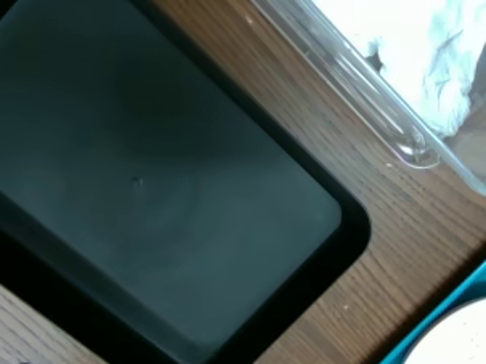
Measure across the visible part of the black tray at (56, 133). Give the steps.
True size: about 20.4 cm
Opposite edges: (2, 283), (214, 64)
Size in pixels = sqrt((214 - 2)^2 + (283 - 64)^2) = 305 px
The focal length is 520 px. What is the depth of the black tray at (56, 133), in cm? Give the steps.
Depth = focal length * true size / size in pixels = 520 * 20.4 / 305 = 34.8 cm
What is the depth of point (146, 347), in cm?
37.5
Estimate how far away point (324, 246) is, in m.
0.38
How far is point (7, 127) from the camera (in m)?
0.33
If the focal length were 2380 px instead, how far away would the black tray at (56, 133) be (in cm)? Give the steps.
Depth = focal length * true size / size in pixels = 2380 * 20.4 / 305 = 159.2 cm
